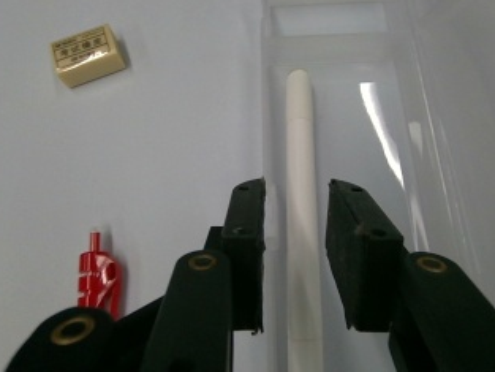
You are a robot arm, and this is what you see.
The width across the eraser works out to 3 cm.
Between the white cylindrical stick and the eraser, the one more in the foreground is the white cylindrical stick.
